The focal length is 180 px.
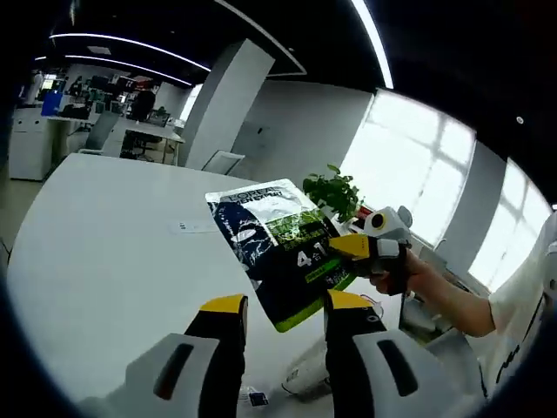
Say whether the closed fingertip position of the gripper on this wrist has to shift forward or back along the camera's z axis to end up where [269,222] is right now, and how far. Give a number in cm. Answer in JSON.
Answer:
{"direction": "forward", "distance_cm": 5.2}

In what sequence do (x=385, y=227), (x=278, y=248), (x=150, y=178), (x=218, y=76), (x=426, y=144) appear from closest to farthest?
(x=278, y=248) < (x=385, y=227) < (x=150, y=178) < (x=426, y=144) < (x=218, y=76)

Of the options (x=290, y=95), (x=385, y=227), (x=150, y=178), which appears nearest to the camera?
(x=385, y=227)

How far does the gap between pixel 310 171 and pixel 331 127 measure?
76.9 centimetres

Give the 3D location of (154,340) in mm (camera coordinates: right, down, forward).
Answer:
(-172, 175, 152)

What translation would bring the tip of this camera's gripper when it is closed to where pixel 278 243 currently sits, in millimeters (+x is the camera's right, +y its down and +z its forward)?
(-1, -20, 38)

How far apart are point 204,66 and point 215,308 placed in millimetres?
5284

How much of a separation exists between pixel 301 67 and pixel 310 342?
362.3 centimetres

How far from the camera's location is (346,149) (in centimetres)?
245.4

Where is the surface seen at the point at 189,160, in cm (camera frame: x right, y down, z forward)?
(-139.9, -71.6, 243.0)

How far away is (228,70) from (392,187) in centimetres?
287.3

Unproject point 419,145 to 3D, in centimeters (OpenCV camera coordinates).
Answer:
(186.5, -85.6, 189.0)

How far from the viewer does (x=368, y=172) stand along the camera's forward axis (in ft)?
7.59

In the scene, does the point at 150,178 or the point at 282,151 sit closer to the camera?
the point at 150,178

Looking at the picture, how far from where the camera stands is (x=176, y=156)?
6.982 ft

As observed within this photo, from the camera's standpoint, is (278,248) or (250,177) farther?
(250,177)

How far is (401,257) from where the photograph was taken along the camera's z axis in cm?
20.2

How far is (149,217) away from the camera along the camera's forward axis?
387mm

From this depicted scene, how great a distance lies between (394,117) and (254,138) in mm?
2495

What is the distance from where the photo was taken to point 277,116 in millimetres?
3076

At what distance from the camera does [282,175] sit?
2.98m

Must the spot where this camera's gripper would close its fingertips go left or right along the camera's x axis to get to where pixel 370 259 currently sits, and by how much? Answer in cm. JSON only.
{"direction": "right", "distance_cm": 10.0}

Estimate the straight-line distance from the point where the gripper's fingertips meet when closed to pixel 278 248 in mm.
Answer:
38

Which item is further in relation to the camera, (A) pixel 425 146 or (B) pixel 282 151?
(B) pixel 282 151

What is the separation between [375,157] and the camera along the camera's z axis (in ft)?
7.40

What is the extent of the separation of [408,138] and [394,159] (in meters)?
0.41

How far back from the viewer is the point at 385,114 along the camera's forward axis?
2.13 meters
